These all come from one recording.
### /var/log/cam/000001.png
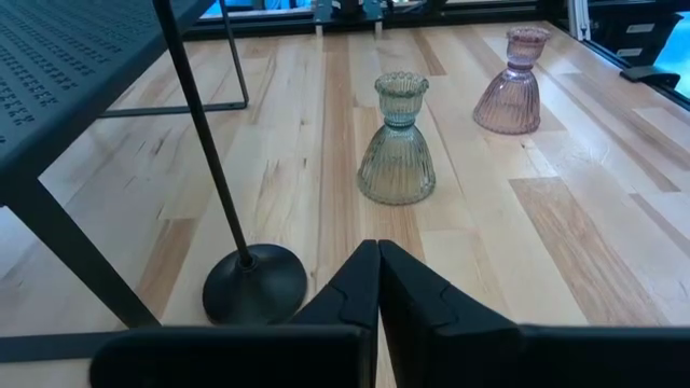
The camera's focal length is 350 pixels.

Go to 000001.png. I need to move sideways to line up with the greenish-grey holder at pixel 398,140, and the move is 1.2 inches to the right.
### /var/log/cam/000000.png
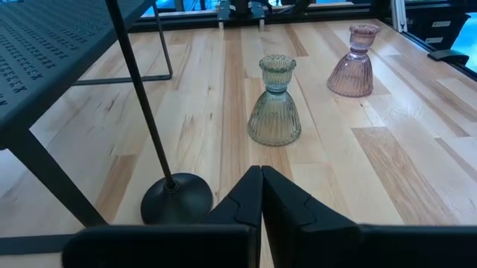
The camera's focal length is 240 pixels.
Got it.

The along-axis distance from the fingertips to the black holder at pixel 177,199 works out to 3.8 inches.
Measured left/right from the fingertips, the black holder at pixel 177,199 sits 2.7 inches to the left.
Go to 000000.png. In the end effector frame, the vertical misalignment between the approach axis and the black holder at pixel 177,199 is 3.1 inches down.
